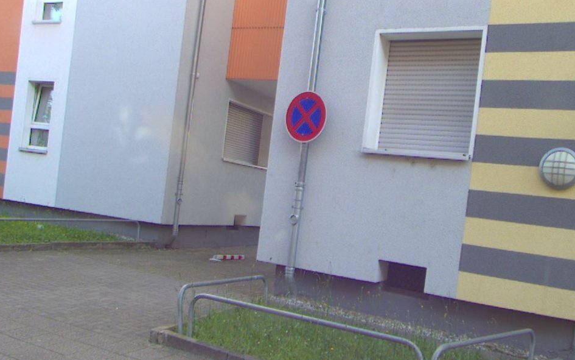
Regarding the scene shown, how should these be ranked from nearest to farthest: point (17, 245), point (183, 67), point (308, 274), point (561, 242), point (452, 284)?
point (561, 242) < point (452, 284) < point (308, 274) < point (17, 245) < point (183, 67)

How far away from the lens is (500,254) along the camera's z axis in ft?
19.7

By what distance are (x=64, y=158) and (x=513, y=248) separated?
1024 centimetres

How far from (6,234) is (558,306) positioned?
28.2ft

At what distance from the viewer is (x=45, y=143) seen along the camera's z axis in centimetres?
1392

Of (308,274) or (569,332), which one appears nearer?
(569,332)

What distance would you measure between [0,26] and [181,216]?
6.43 meters

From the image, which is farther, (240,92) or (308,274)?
(240,92)

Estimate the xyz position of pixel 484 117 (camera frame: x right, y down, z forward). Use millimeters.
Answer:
(2057, -620, 6234)

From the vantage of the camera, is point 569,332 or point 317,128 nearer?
point 569,332

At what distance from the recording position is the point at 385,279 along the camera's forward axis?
687cm

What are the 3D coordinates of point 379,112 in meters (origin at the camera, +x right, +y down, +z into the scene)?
(1.10, -0.77, 7.14)

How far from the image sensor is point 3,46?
47.1 ft

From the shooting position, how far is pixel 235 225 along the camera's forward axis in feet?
48.8

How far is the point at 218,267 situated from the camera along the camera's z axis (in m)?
10.7

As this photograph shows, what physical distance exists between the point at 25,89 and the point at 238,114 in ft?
15.8

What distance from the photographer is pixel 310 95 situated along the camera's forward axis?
23.5ft

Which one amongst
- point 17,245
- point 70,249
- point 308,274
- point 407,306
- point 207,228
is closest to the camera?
point 407,306

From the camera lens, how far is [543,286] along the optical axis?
575 cm

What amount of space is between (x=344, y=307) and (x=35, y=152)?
9.33 metres

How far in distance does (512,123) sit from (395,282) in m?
2.14

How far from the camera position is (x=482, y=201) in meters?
6.15

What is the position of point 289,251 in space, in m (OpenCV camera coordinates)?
(0.03, 0.85, 7.38)
